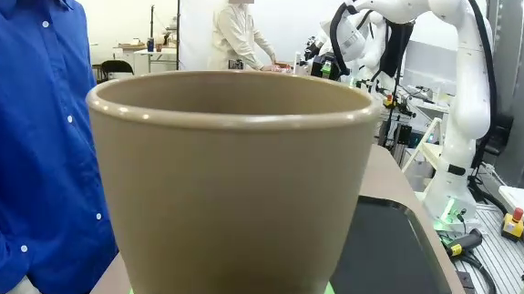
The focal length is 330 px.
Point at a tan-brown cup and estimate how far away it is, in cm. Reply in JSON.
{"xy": [233, 228], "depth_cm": 6.6}
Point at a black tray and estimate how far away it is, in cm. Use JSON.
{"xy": [395, 259], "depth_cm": 52.7}
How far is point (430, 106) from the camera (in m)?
1.968
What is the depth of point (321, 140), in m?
0.060
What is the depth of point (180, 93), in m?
0.114
